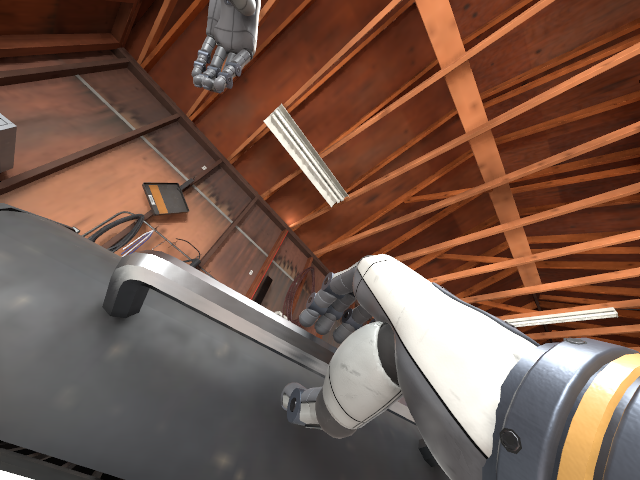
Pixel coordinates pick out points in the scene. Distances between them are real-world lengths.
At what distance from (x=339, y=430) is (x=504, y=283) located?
558.5 cm

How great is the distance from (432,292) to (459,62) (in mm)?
2480

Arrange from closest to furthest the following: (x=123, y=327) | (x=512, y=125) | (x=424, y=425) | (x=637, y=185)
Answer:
(x=424, y=425), (x=123, y=327), (x=637, y=185), (x=512, y=125)

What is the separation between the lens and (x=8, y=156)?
138.4 centimetres

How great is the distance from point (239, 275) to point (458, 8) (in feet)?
11.708

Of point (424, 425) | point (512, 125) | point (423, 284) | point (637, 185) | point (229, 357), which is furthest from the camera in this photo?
point (512, 125)

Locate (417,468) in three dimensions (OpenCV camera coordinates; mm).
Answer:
(87, 205, 210)

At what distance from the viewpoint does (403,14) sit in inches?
97.02

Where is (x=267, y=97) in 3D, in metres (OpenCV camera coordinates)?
(-0.616, -1.672, 2.745)

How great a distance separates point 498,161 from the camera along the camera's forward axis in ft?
7.571

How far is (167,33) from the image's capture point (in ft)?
7.640

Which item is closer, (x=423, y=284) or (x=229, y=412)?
(x=423, y=284)

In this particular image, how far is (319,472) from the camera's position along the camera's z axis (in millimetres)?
165

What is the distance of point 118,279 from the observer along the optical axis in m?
0.135

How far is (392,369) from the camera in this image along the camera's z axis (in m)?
0.085

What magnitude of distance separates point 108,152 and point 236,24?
2438mm

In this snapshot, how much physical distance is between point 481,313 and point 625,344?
6725 millimetres

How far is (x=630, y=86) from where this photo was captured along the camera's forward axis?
2.157m

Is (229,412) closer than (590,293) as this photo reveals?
Yes

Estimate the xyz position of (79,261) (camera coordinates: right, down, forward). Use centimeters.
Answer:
(-17.4, 1.6, 16.9)

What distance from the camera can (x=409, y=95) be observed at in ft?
6.742

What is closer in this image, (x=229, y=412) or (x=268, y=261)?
(x=229, y=412)

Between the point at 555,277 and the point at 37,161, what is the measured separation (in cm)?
665.9
